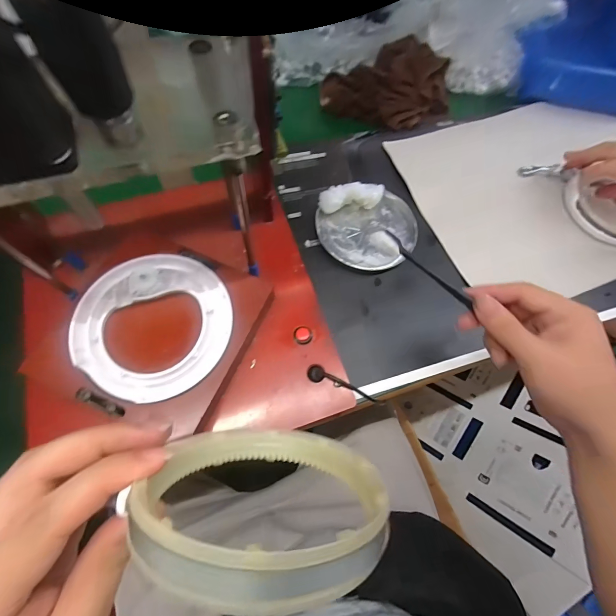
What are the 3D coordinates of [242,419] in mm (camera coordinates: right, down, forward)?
(-58, 99, 293)

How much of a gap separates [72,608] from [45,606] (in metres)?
0.011

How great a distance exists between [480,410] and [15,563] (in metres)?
0.951

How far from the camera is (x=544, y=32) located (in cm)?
50.5

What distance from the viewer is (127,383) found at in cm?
27.3

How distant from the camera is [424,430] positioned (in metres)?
0.913

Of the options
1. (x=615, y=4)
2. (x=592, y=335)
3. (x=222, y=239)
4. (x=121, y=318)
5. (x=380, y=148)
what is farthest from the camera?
(x=615, y=4)

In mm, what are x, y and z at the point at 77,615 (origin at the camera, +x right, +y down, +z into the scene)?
(-105, 140, 150)

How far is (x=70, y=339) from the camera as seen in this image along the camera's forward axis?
281mm

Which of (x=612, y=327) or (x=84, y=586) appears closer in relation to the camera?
(x=84, y=586)

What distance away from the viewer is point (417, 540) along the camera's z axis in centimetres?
39.4

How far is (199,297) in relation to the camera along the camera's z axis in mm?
302

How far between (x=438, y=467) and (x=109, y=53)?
3.177 feet

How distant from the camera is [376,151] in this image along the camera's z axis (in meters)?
0.480

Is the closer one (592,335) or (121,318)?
(592,335)

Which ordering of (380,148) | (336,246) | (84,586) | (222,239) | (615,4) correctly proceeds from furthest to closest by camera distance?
1. (615,4)
2. (380,148)
3. (336,246)
4. (222,239)
5. (84,586)

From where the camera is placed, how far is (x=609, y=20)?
575 millimetres

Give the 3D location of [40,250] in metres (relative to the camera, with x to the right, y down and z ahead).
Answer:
(-0.269, -0.058, 0.333)

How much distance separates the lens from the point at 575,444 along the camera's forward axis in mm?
266

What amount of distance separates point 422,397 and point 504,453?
8.99 inches

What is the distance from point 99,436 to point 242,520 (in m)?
0.364

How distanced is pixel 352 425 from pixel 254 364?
0.931 ft

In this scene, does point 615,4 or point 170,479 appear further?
point 615,4
